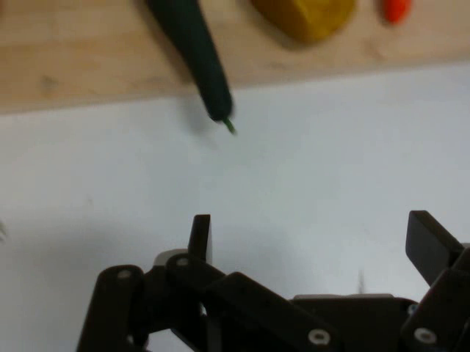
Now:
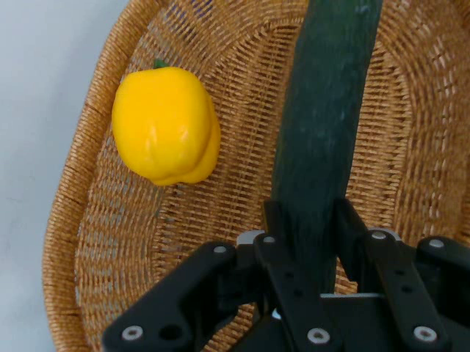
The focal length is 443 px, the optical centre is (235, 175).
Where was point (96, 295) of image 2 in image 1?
out of view
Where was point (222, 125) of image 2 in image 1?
out of view
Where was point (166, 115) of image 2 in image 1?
out of view
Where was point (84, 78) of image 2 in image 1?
out of view
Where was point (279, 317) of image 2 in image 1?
on the gripper
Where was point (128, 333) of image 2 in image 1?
on the gripper
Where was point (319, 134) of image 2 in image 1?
out of view
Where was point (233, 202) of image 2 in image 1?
out of view
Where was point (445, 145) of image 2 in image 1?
out of view
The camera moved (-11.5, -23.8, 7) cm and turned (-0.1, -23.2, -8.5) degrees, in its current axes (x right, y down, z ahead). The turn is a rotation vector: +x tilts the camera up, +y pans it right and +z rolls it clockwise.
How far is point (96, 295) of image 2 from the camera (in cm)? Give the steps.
In image 1: out of view, so can't triangulate
Estimated depth ≈ 32.5 cm
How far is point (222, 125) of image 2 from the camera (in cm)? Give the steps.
In image 1: out of view, so can't triangulate
Estimated depth ≈ 35.0 cm
